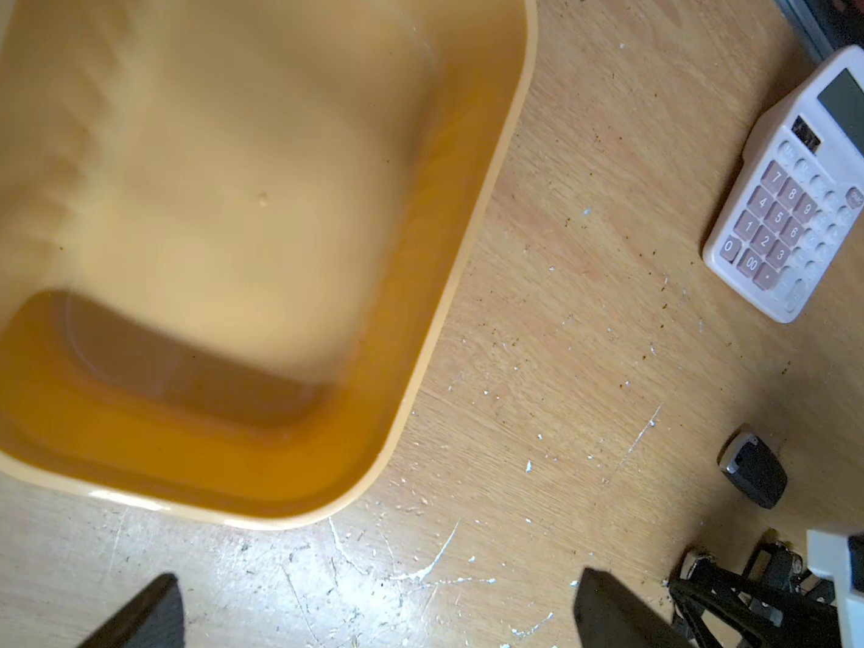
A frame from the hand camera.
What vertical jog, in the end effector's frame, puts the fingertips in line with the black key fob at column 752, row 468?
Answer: 148 mm down
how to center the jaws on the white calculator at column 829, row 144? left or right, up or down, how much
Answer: 331 mm to the right; 86 mm up
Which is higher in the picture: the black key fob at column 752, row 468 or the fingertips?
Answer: the black key fob at column 752, row 468
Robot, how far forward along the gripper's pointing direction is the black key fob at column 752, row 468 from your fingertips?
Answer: 212 mm
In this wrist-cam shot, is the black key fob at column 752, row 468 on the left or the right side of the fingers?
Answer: right
